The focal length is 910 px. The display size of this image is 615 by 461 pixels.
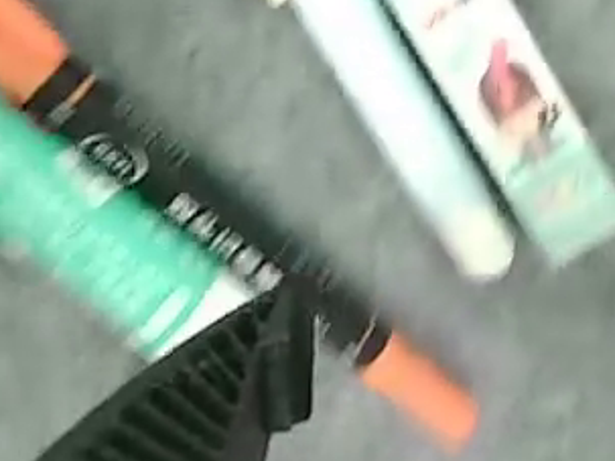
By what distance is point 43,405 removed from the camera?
0.184 m

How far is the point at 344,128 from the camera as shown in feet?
0.546

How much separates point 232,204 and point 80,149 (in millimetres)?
28

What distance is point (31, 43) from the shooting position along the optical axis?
14.6 centimetres

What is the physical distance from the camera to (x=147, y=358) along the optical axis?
18.2 centimetres

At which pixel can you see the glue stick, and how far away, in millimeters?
[21,206], 150 millimeters

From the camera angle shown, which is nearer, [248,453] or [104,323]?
[248,453]

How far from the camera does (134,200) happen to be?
0.158 m

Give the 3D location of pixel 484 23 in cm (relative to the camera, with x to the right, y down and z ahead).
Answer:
(2.9, -3.4, 14.5)

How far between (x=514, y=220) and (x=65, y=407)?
0.094m

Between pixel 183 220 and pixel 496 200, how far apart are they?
58 millimetres

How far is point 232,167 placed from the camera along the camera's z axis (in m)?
0.168

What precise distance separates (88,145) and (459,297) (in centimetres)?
7.6

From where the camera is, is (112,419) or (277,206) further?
(277,206)

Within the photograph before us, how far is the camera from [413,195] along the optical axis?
0.170 meters

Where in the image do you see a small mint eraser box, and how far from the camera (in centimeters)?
(512,96), 14.9 centimeters

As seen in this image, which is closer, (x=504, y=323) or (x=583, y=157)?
(x=583, y=157)

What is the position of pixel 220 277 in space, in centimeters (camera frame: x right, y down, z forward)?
(-1.5, 0.8, 16.2)

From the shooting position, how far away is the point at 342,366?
0.604 feet

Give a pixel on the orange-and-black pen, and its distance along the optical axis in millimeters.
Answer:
(134, 169), 156 millimeters
